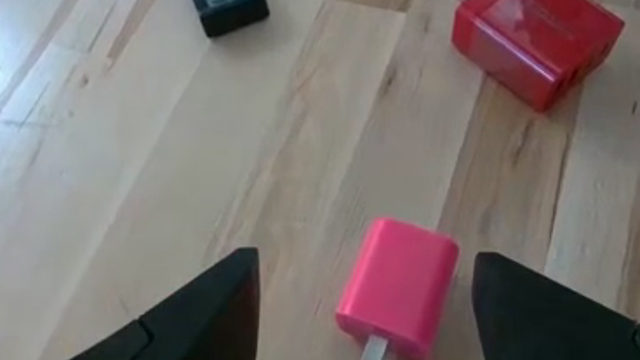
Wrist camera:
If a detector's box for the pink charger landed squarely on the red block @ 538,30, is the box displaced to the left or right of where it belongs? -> right
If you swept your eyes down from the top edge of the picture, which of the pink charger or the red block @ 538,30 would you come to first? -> the red block
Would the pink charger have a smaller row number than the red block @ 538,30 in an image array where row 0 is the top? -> no
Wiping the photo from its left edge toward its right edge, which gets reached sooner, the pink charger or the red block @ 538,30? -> the pink charger
